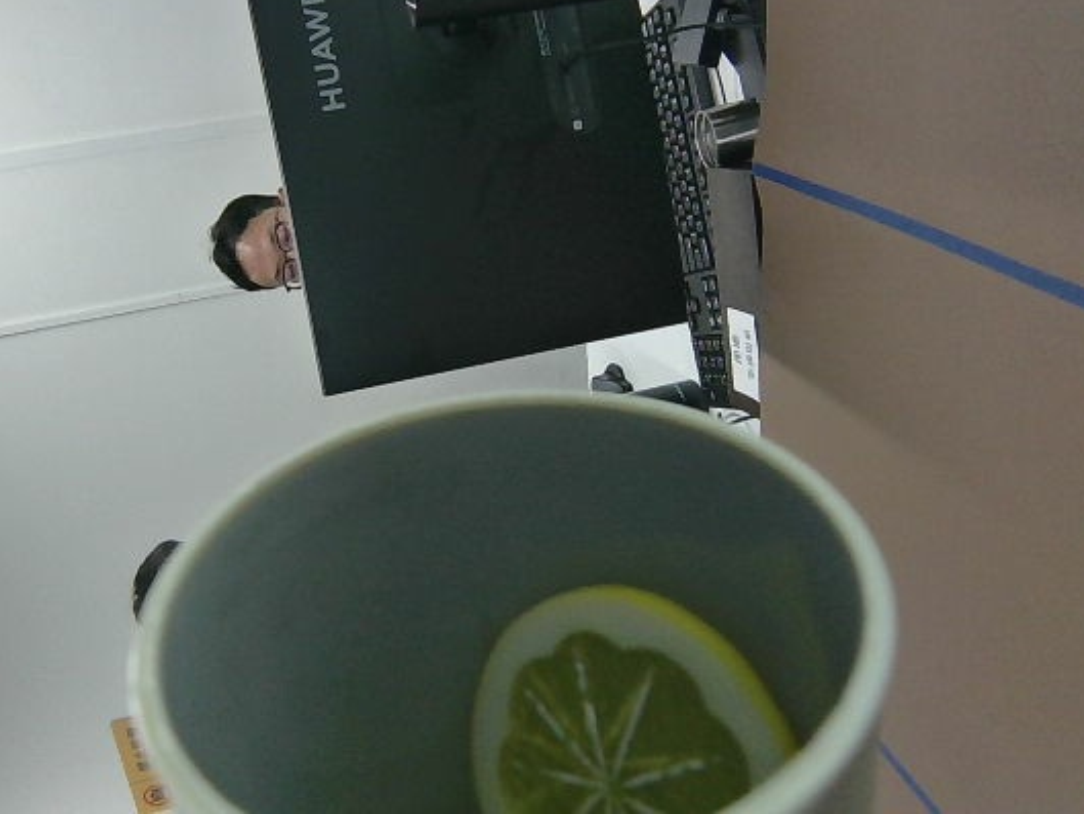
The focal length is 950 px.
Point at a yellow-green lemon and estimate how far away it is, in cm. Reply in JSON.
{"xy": [621, 712], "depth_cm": 13.9}
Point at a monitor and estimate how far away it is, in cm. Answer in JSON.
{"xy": [457, 97], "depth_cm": 76.1}
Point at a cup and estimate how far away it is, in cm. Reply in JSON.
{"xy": [417, 589], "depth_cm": 14.9}
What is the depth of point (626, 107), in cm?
79.3
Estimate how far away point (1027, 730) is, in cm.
54.4
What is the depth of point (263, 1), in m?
0.73
